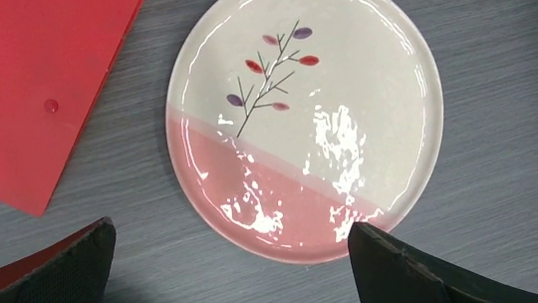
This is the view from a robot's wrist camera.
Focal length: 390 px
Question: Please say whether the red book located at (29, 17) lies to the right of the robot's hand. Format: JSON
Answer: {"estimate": false}

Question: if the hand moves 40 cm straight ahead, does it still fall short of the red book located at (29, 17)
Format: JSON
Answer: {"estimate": false}

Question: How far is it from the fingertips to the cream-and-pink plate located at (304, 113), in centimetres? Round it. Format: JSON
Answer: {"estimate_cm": 16}

